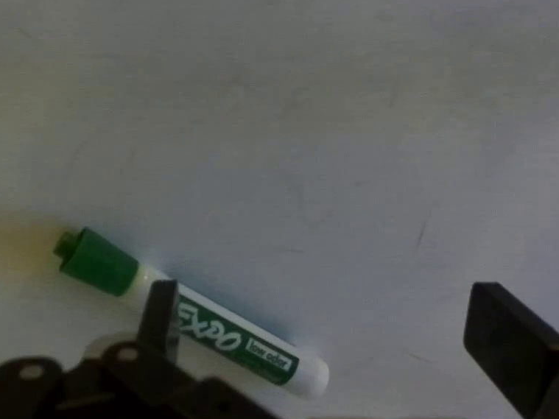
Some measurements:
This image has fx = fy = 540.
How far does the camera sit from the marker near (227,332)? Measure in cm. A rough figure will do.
22 cm

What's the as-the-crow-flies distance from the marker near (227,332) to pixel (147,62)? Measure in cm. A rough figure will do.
11 cm

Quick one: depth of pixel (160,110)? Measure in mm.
184 mm

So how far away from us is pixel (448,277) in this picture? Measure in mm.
243 mm

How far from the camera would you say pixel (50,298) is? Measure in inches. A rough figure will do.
8 in

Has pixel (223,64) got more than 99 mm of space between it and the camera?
yes

